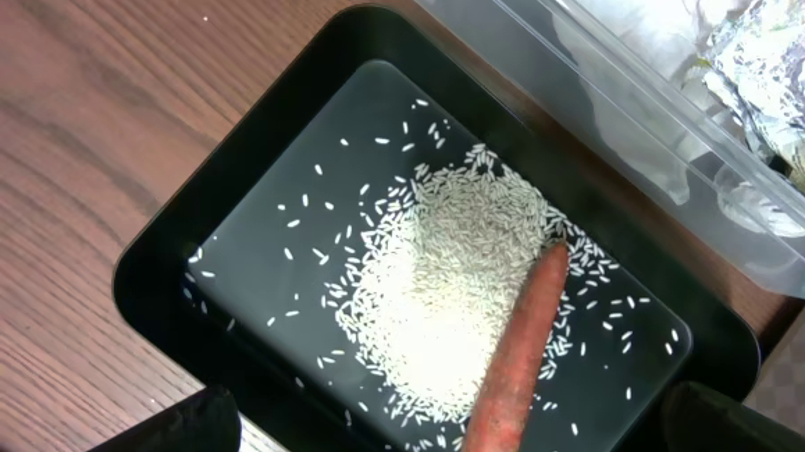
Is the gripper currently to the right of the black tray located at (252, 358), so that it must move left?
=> Yes
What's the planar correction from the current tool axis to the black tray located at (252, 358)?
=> Left 10 cm / down 9 cm
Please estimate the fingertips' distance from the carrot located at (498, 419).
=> 14 cm
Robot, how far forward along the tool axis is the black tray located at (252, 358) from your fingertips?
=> 12 cm
